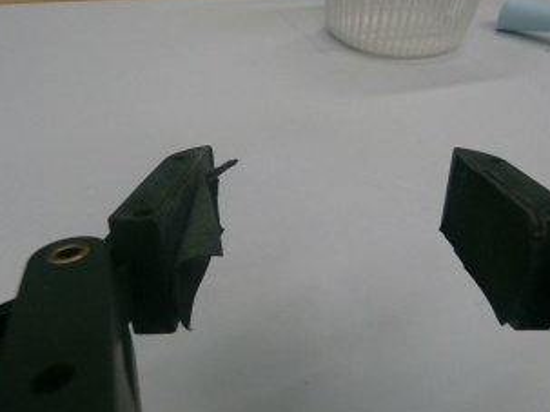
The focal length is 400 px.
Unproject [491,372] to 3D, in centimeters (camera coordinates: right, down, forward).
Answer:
(7.7, 5.9, 13.3)

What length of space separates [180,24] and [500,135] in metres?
0.272

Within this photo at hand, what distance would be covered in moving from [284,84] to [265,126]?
0.181ft

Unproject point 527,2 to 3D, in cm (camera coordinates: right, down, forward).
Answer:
(23.6, -19.1, 34.4)

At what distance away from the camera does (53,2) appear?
14.49 inches

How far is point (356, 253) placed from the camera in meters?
0.170

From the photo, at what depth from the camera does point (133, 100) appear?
0.253 m

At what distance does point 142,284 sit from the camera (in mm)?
80

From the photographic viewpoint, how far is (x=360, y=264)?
167 millimetres

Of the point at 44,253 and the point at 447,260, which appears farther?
the point at 447,260

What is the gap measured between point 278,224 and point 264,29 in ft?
0.750

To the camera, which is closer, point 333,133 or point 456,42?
point 333,133

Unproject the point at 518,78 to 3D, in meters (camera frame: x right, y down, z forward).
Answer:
(0.196, -0.103, 0.298)

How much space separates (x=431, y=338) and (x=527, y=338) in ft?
0.126

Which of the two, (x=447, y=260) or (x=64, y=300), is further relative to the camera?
(x=447, y=260)

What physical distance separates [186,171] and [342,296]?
88 mm

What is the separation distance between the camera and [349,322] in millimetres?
147

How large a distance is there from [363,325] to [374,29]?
0.240 metres

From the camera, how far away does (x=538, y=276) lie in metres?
0.074

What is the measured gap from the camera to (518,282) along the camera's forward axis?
3.02 inches

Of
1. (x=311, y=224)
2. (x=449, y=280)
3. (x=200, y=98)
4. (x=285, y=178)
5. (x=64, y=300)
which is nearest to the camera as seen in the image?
(x=64, y=300)

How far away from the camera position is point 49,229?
0.579 feet

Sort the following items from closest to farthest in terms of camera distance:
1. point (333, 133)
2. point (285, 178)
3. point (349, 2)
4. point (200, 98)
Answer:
point (285, 178)
point (333, 133)
point (200, 98)
point (349, 2)
